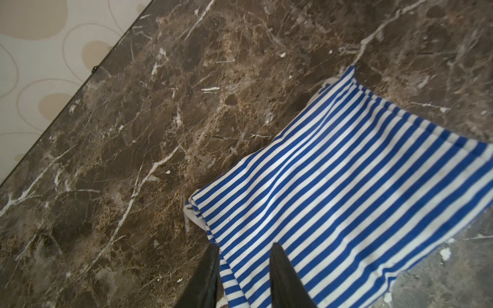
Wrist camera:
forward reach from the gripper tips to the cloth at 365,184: 2.5 inches
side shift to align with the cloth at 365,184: right: 4.3 inches
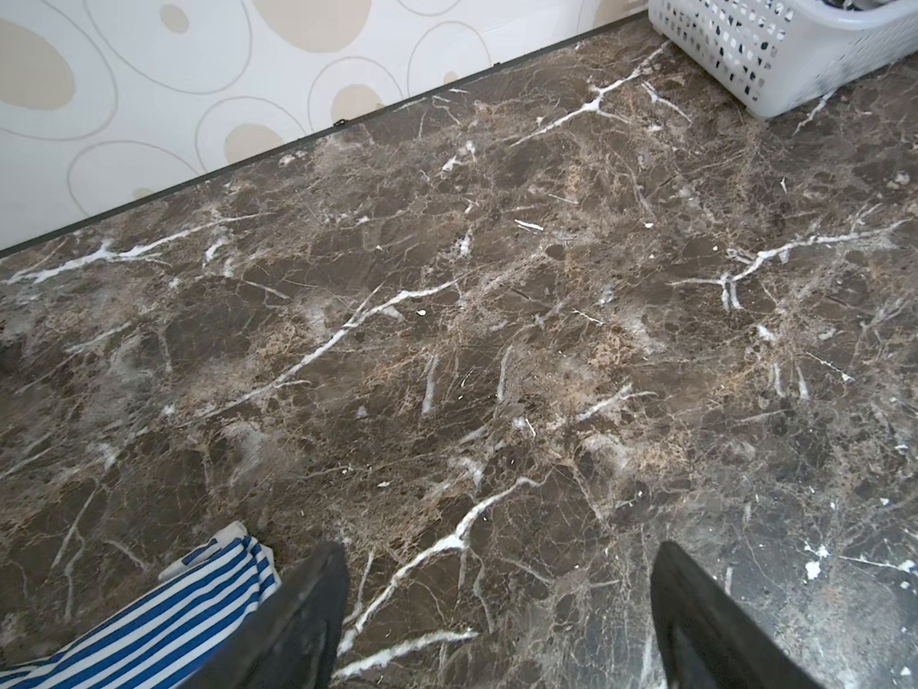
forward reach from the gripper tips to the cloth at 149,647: 1.9 inches
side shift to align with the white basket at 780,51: right: 9.3 inches
